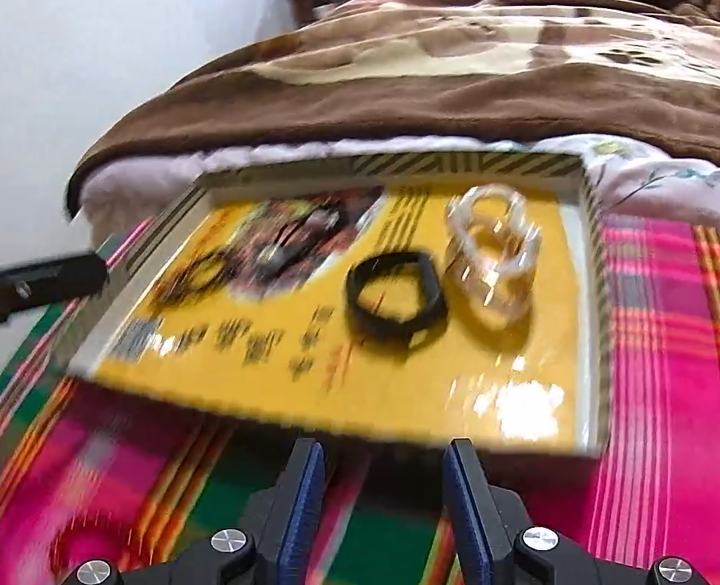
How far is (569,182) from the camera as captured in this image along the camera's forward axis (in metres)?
0.300

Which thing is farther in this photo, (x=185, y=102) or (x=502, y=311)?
(x=185, y=102)

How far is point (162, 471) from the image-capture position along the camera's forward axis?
0.696ft

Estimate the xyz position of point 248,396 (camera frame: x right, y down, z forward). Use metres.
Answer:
(-0.060, 0.054, 0.233)

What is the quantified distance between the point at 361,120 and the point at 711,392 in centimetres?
53.0

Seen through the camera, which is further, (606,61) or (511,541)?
(606,61)

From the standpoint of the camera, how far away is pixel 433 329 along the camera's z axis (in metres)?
0.238

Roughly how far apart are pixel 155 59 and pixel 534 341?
1810 mm

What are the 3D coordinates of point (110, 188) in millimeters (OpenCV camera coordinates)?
(-420, -183, 678)

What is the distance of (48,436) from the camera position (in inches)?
9.80

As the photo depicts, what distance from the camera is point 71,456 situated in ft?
0.758

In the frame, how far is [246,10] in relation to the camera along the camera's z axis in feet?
6.164

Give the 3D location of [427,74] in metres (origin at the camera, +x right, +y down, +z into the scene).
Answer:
(0.113, -0.385, 0.734)

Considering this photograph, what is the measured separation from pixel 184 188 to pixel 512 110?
1.543 feet

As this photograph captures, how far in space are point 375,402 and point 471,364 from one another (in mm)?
50

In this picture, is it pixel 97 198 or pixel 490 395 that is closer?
pixel 490 395

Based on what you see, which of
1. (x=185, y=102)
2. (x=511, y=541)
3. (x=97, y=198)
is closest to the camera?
(x=511, y=541)

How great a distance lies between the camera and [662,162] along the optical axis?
398mm

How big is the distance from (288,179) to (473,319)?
220 millimetres

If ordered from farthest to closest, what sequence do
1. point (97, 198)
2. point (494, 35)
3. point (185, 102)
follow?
1. point (494, 35)
2. point (185, 102)
3. point (97, 198)

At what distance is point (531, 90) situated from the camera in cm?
60.7

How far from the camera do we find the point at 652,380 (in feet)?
0.605

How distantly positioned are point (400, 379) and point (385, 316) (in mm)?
33
